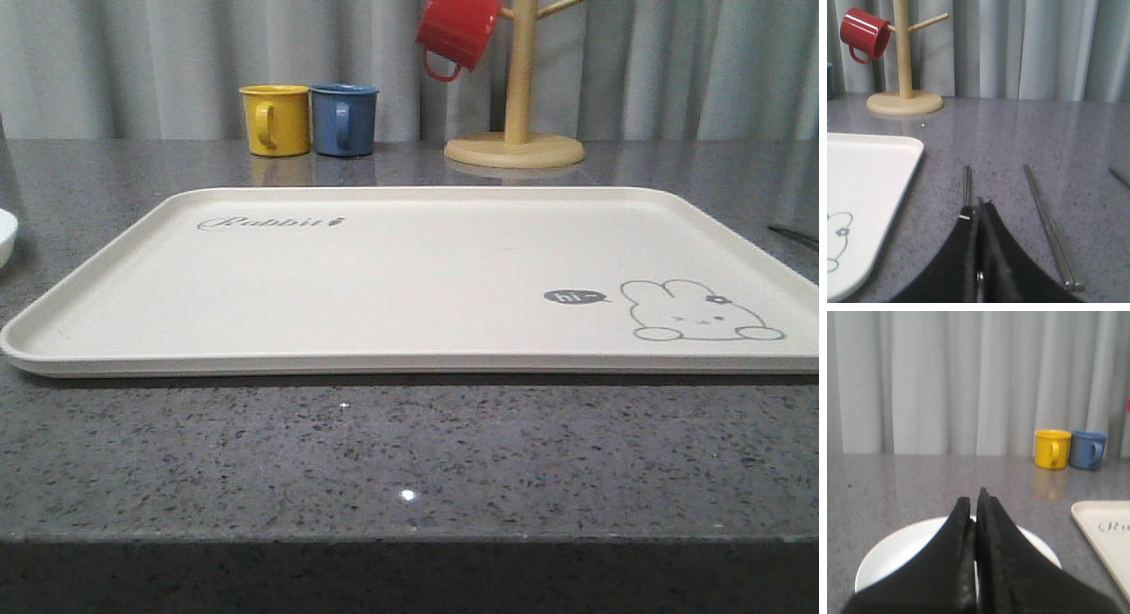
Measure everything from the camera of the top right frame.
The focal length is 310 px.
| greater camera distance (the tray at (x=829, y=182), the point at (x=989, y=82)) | The point at (x=989, y=82). |
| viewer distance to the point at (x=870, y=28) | 22.0 inches. |
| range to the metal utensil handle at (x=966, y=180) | 14.1 inches. |
